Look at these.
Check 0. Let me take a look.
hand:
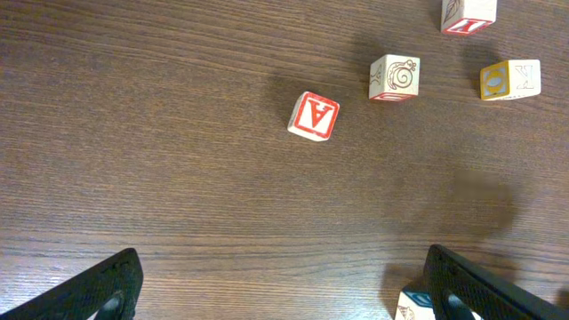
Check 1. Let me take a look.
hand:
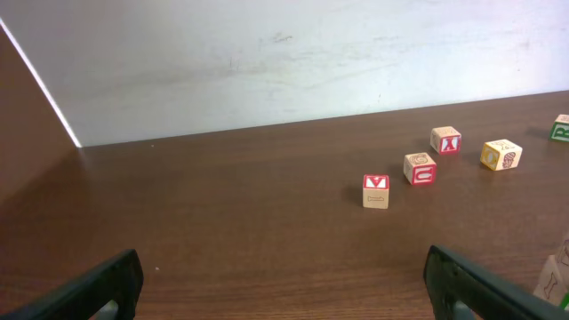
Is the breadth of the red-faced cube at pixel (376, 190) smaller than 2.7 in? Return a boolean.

True

